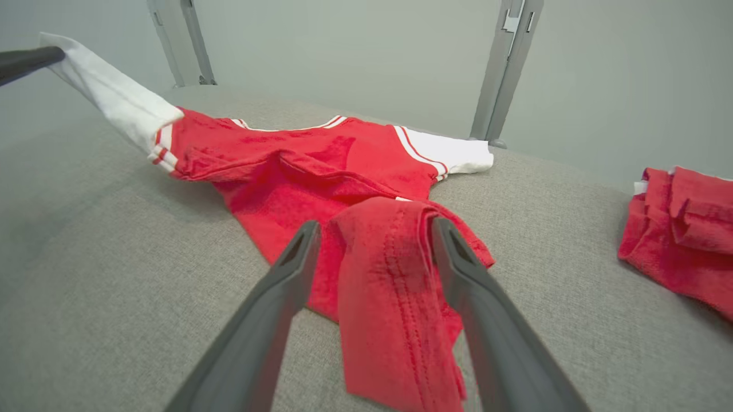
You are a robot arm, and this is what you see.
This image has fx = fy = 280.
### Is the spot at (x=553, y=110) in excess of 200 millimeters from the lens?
Yes.

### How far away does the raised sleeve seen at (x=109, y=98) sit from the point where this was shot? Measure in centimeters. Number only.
21.4

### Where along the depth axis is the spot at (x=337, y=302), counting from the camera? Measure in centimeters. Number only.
17.7

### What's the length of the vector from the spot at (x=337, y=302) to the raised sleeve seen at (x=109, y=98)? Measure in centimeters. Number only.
23.7

